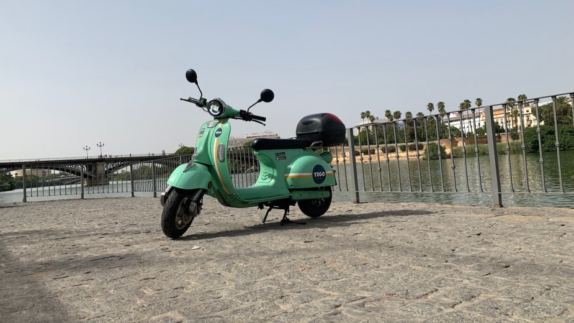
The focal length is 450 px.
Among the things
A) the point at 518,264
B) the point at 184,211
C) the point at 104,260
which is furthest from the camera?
the point at 184,211

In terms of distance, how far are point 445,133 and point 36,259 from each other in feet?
18.9

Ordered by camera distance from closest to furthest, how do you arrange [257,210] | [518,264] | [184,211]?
[518,264], [184,211], [257,210]

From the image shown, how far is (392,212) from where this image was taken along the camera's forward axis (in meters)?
5.86

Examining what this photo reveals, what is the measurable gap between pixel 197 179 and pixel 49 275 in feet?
5.30

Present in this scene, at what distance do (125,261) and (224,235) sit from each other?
4.29 ft

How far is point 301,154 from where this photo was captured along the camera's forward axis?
539cm

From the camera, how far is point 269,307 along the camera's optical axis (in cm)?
209

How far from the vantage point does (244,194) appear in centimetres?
484

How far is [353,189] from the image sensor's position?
7.41 metres

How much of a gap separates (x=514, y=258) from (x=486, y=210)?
2692 mm

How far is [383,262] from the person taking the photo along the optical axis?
9.45 feet

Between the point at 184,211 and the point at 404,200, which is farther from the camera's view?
the point at 404,200

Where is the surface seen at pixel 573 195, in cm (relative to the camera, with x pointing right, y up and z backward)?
(439, -52, -681)

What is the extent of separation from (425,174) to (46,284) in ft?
37.6

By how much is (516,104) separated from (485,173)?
275 inches

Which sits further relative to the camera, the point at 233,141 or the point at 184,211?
the point at 233,141

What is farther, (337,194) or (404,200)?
(337,194)

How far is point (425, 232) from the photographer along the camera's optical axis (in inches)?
158

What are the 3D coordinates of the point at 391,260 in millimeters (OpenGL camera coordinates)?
(688, -649, -2920)

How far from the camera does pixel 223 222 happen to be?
5785mm

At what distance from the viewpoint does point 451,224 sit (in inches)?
173

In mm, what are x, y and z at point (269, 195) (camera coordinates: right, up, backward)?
(-195, -380, -5000)
